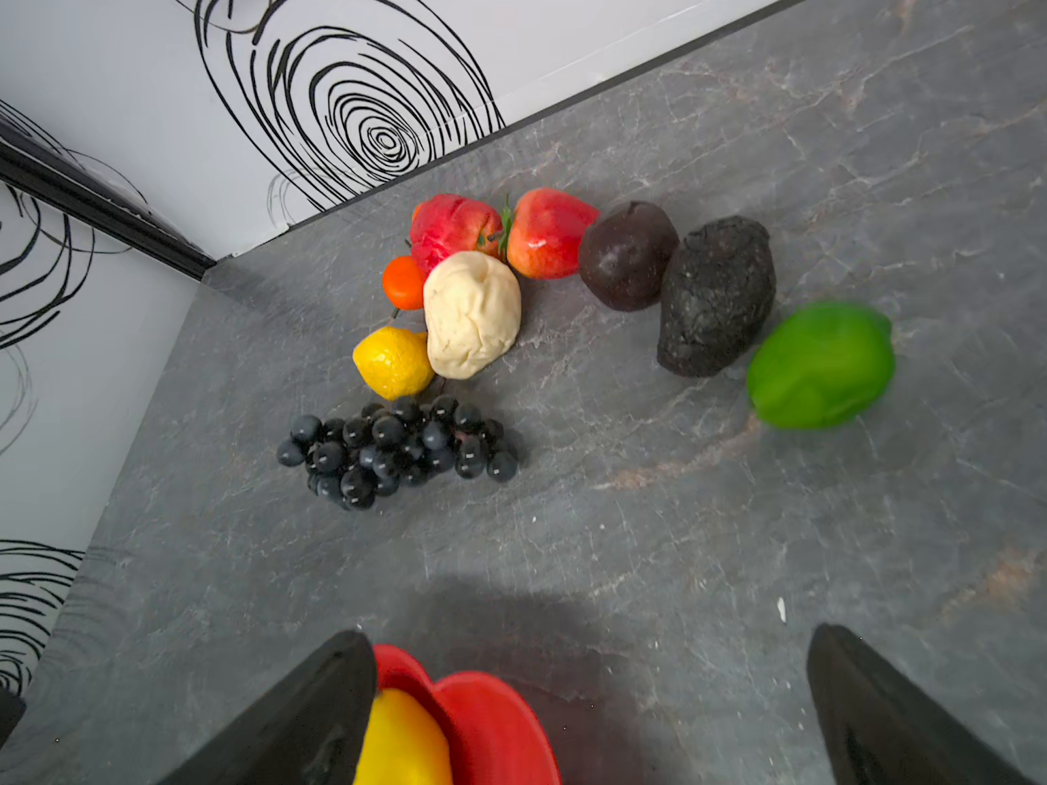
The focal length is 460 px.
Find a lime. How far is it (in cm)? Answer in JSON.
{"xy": [822, 366], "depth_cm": 19.3}
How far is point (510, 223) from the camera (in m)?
0.32
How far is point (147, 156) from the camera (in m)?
0.58
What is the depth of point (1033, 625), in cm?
17.1
